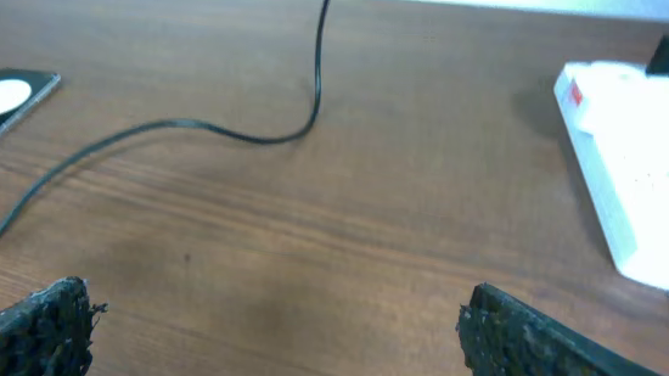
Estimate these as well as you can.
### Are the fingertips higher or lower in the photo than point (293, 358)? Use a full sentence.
In the photo, the fingertips appear higher than point (293, 358).

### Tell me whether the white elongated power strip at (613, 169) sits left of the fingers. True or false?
False

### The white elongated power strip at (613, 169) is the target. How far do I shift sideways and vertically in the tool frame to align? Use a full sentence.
In the gripper frame, pointing the fingers straight at the white elongated power strip at (613, 169) calls for a shift of 213mm to the right and 41mm down.

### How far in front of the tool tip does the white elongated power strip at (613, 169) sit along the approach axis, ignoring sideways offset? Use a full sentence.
The forward distance from the fingertips along the tool axis to the white elongated power strip at (613, 169) is 154mm.

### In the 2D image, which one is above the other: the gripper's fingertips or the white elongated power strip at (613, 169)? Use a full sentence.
In the 2D image, the white elongated power strip at (613, 169) is above the gripper's fingertips.

